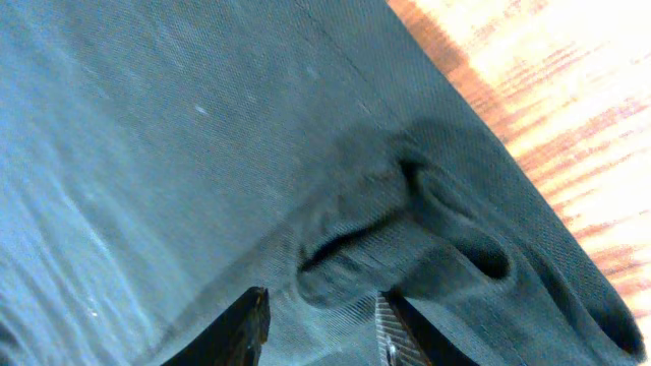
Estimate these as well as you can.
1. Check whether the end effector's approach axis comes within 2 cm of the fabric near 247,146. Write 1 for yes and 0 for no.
0
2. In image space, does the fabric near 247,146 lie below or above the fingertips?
above
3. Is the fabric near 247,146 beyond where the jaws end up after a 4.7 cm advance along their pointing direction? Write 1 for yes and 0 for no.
0
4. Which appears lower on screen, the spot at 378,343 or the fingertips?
the spot at 378,343
